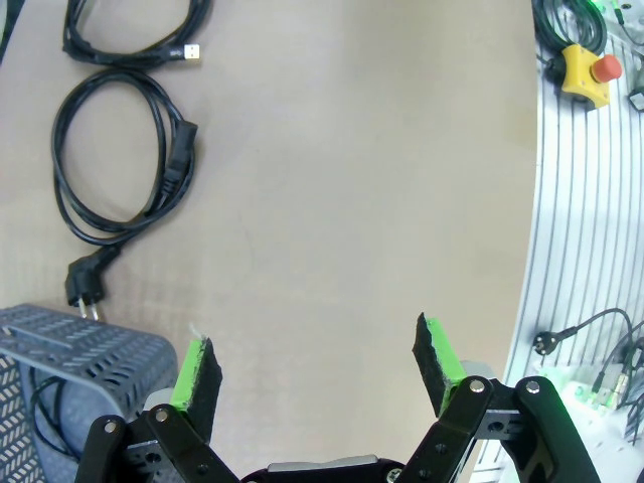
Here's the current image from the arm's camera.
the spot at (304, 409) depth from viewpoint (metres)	0.308
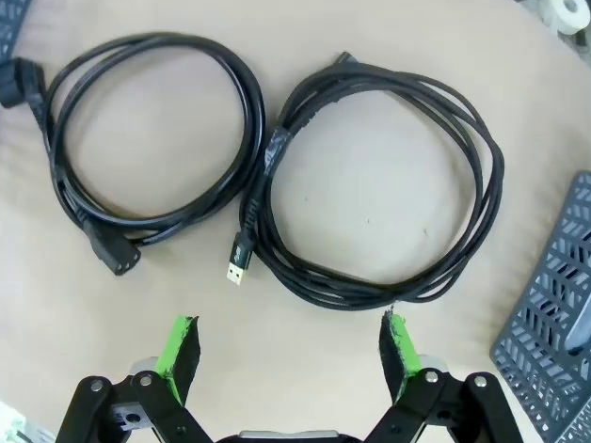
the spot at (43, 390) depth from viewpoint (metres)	0.270
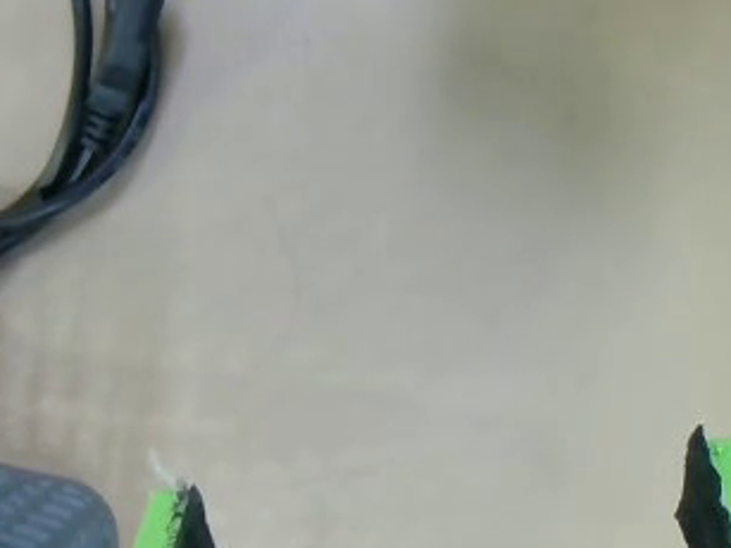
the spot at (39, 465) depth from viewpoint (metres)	0.314
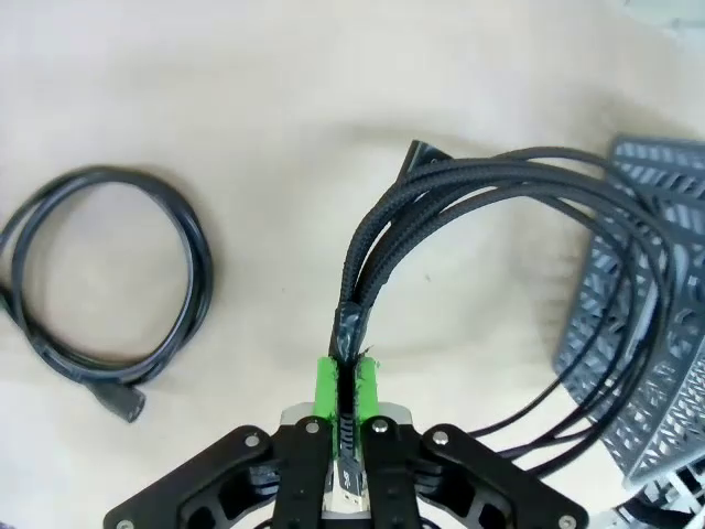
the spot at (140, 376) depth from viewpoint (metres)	0.230
